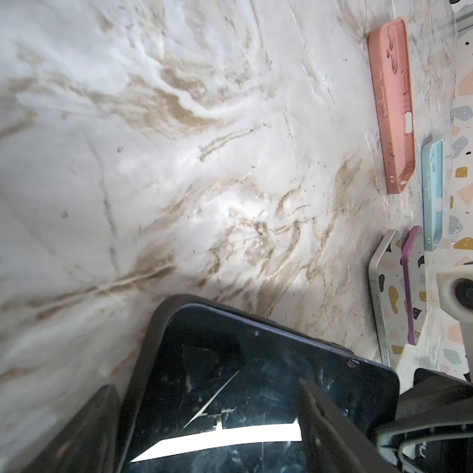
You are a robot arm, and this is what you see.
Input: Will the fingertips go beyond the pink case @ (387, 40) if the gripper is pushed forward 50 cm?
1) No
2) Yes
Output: 2) Yes
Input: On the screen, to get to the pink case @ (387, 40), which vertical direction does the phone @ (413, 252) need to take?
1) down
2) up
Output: 2) up
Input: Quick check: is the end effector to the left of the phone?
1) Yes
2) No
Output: 1) Yes
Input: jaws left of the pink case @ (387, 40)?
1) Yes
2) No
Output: 1) Yes
